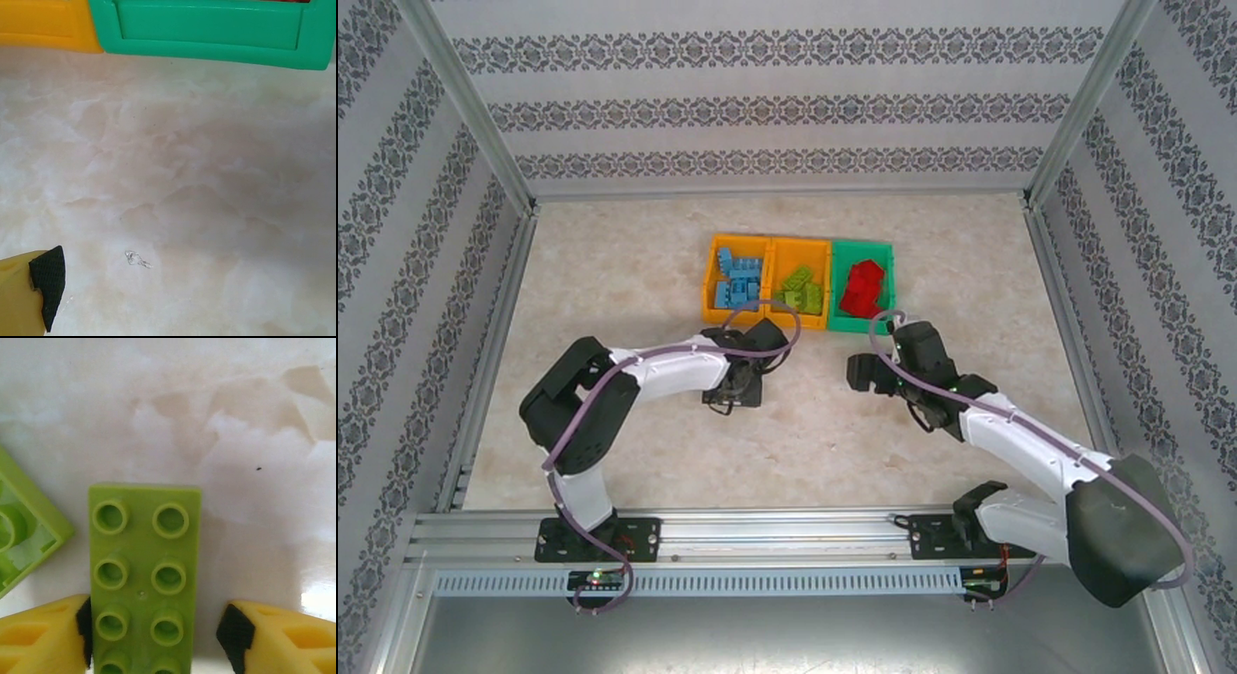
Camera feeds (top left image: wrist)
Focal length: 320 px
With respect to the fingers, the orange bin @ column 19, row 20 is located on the left.
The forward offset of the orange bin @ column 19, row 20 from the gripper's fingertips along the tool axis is 5 inches.
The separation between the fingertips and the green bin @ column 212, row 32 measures 4 inches.
